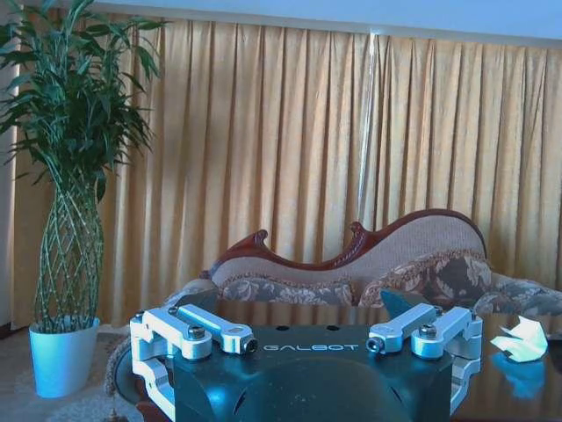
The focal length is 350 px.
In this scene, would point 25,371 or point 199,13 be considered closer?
point 25,371

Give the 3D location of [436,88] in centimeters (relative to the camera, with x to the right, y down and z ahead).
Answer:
(118.4, -97.6, 263.7)

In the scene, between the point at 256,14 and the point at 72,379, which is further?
the point at 256,14

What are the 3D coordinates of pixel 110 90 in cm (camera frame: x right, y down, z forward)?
(-95.0, -69.2, 189.4)

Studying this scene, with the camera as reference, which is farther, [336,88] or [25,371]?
[336,88]

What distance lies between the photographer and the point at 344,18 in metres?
2.285

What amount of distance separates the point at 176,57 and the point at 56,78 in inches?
40.20

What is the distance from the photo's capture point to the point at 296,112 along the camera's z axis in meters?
2.557

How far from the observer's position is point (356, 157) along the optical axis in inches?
101.71

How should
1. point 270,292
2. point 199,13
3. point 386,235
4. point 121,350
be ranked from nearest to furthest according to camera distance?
1. point 121,350
2. point 270,292
3. point 386,235
4. point 199,13

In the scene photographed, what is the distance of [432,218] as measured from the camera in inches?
81.65

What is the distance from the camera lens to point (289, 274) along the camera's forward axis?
1.959m

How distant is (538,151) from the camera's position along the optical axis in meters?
2.672

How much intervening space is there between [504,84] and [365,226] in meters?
1.549

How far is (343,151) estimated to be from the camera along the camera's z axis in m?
2.559

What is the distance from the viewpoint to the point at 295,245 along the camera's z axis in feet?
8.483

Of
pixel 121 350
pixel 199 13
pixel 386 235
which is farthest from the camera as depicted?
pixel 199 13

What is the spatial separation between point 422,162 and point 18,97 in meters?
2.549

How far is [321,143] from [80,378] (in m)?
2.096

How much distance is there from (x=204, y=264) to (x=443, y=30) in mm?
2431

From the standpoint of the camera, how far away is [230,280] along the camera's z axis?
71.05 inches

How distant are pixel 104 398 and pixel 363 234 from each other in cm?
164.9

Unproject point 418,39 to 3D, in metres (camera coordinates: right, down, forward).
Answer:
(1.035, -1.344, 2.615)
